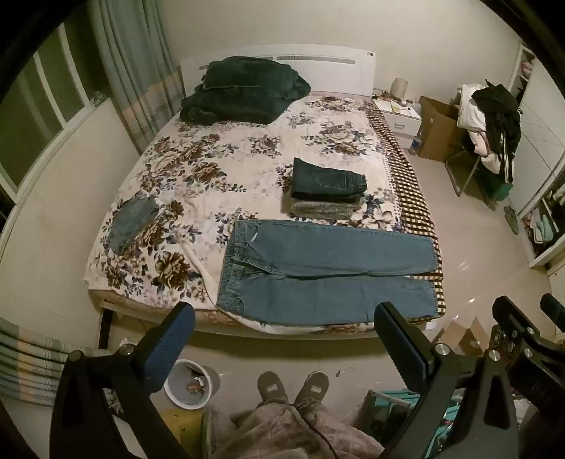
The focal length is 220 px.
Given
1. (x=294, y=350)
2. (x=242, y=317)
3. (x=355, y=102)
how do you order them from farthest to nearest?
(x=355, y=102), (x=294, y=350), (x=242, y=317)

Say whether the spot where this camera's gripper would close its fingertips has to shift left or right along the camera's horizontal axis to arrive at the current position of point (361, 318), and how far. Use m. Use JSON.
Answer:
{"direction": "right", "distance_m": 0.269}

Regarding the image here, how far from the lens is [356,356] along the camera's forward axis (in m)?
1.00

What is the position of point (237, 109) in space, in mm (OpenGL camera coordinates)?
(-311, 867, -1249)

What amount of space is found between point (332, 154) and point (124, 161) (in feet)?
5.00

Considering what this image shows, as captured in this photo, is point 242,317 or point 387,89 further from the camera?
point 387,89

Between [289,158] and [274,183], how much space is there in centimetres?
20.7

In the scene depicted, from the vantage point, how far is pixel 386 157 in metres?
1.08

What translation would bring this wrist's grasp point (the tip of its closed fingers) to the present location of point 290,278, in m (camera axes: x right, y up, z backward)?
(0.024, -0.107, -0.631)

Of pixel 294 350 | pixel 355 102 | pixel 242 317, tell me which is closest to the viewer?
pixel 242 317

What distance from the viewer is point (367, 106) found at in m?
1.45

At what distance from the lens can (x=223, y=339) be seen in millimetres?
1045

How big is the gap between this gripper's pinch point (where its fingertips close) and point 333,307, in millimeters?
638

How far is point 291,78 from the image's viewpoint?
4.619 ft

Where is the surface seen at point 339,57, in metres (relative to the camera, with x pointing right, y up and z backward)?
(0.487, 1.579, -1.351)

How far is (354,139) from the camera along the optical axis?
3.863ft

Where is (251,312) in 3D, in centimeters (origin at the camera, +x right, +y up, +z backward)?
(-10.9, -25.3, -70.7)

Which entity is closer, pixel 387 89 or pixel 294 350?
pixel 294 350

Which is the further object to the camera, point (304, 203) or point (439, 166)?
point (439, 166)

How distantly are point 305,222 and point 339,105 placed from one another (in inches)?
47.54

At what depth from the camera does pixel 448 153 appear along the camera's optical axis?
1.69 meters

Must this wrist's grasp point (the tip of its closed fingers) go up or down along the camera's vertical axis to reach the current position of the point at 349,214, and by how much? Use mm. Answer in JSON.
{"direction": "up", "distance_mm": 133}

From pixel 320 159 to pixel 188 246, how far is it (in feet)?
2.55

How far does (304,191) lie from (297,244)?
20.2 cm

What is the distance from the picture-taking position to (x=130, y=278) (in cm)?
76.3

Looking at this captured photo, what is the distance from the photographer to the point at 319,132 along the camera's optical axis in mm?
1216

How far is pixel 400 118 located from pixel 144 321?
2.54m
